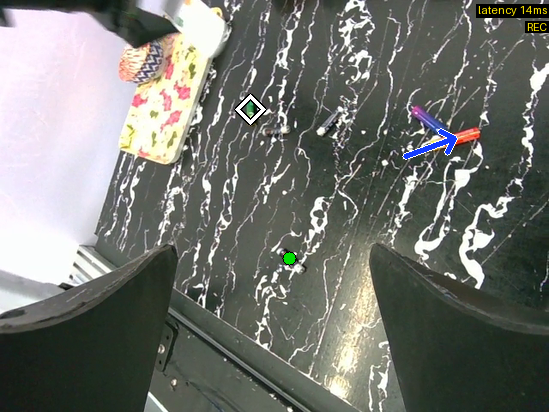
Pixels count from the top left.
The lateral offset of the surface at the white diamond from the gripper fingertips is four centimetres left.
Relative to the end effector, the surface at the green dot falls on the right.
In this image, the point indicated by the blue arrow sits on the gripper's right.
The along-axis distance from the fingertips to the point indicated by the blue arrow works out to eighteen centimetres.
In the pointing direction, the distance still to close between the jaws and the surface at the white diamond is thirty-six centimetres.
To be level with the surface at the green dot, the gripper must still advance fourteen centimetres.
